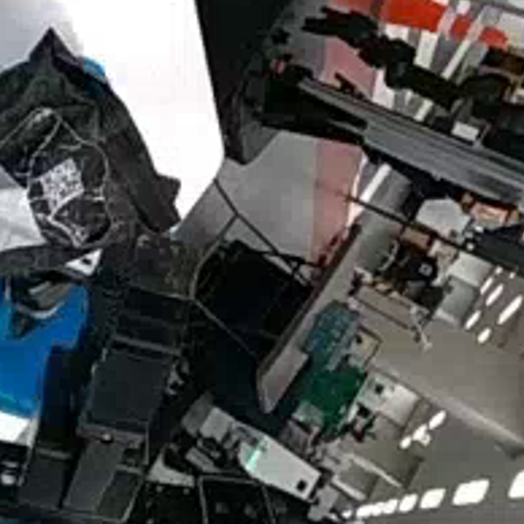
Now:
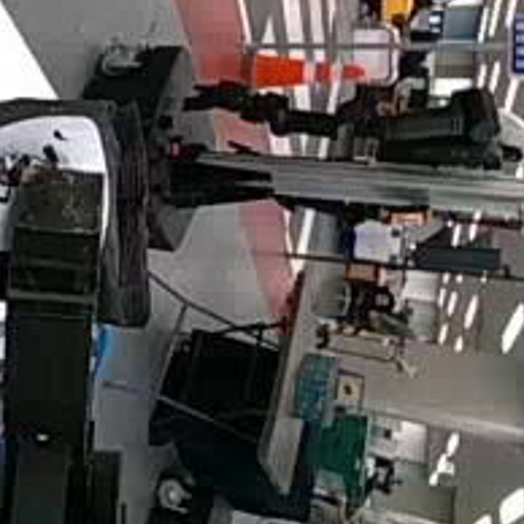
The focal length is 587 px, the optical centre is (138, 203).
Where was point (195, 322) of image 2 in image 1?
[240, 235]
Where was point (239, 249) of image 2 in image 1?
[305, 179]
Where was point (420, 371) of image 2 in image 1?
[435, 347]
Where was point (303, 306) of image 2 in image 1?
[349, 256]
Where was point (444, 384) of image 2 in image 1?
[454, 367]
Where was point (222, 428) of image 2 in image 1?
[231, 337]
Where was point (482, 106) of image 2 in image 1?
out of view
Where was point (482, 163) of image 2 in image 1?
out of view
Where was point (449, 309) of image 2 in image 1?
[489, 299]
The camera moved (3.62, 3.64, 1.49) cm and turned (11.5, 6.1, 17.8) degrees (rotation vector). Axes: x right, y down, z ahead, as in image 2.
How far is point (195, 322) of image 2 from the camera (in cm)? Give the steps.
Same point in image 1: (240, 235)
Lens distortion: small
Without the rotation = (240, 235) rotated by (-11.5, -6.1, -17.8) degrees = (202, 329)
Parallax in x = 202 - 195 = 7 px, too small to triangulate
Depth ≈ 338.4 cm
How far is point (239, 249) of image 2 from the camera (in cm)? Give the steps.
Same point in image 1: (305, 179)
Lens distortion: small
Without the rotation = (305, 179) rotated by (-11.5, -6.1, -17.8) degrees = (244, 255)
Parallax in y = 255 - 249 = 6 px, too small to triangulate
Depth ≈ 418.8 cm
